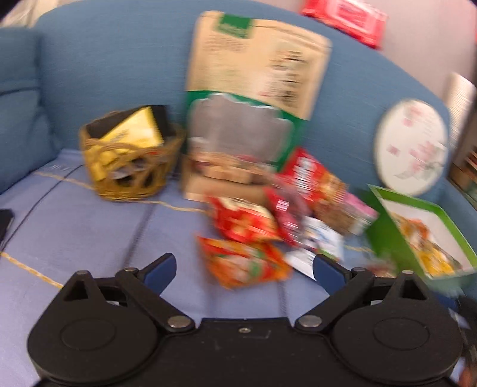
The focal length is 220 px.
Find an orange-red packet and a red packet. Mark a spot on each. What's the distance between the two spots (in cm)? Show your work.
Orange-red packet: at (244, 262), depth ≈ 20.7 cm
Red packet: at (244, 220), depth ≈ 24.4 cm
Difference across the image ≈ 3.8 cm
Depth difference = 24.4 - 20.7 = 3.7 cm
Total distance = sqrt(difference across the image^2 + depth difference^2) = sqrt(3.8^2 + 3.7^2) = 5.3 cm
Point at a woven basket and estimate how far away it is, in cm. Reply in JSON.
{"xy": [131, 166], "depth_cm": 22.8}
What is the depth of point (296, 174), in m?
0.33
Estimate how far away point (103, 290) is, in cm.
7.6
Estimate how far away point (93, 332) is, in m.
0.05
